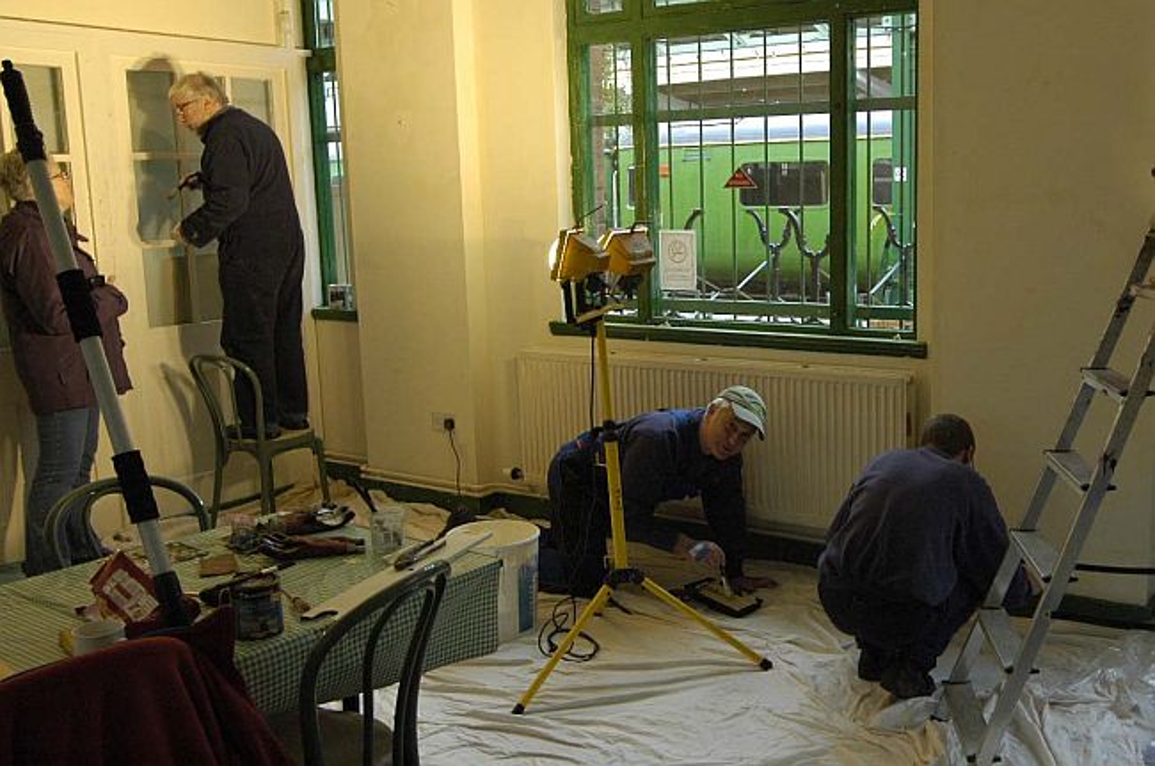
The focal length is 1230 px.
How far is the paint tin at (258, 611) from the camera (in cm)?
247.3
